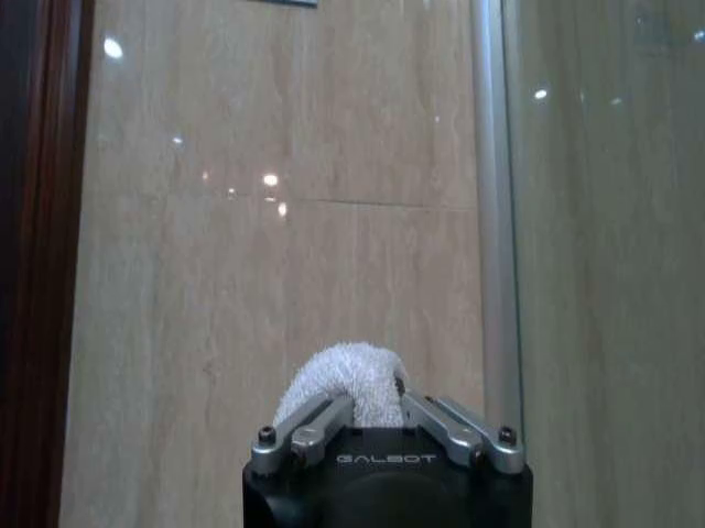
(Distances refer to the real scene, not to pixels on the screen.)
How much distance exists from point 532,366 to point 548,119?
0.918 ft

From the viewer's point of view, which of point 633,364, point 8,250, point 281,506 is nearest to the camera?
point 281,506

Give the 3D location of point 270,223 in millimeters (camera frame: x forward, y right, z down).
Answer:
(464, -111, -45)

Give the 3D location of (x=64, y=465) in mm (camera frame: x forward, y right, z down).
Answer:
(394, -325, 164)

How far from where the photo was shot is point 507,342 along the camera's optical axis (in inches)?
18.02

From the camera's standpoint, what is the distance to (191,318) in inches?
17.17

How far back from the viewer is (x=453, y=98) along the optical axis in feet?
1.721

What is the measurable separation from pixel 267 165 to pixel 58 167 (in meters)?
0.241

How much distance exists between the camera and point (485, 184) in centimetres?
49.5

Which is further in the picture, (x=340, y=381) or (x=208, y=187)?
(x=208, y=187)

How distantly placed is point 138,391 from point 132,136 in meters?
0.240

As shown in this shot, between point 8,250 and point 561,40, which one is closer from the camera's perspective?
point 8,250

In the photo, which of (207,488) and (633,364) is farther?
(633,364)

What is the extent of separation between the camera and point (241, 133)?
0.473 meters

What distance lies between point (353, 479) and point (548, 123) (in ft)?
1.817

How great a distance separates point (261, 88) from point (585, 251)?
1.637 ft

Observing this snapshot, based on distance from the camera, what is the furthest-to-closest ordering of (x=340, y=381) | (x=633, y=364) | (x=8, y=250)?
(x=633, y=364), (x=8, y=250), (x=340, y=381)

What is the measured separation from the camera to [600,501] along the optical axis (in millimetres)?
483

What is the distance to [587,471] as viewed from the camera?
1.592ft

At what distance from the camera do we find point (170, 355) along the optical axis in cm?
42.7

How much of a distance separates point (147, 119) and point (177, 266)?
6.03 inches

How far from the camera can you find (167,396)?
42.2cm

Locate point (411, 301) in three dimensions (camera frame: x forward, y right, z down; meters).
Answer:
(0.480, 0.075, 0.032)
